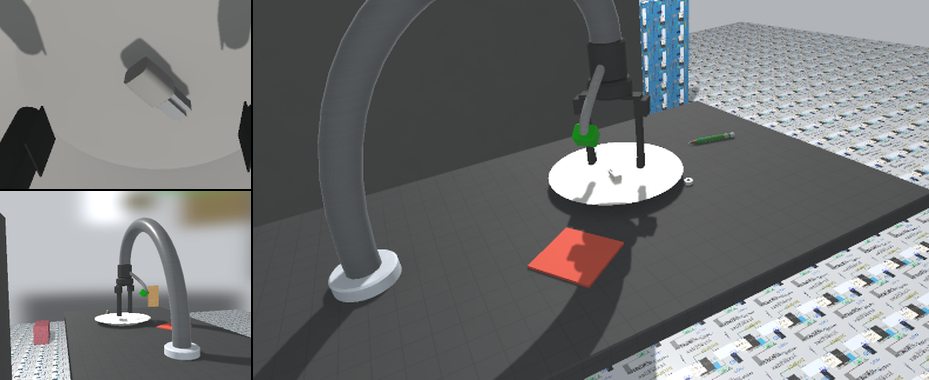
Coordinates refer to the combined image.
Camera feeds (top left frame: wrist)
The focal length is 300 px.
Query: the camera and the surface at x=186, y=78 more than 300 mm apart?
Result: no
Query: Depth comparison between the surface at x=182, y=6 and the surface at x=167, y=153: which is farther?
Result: surface at x=167, y=153
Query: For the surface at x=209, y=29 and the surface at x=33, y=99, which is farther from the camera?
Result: surface at x=33, y=99
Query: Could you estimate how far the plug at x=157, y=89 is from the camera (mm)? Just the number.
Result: 132
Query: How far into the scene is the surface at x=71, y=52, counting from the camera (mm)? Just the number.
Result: 138
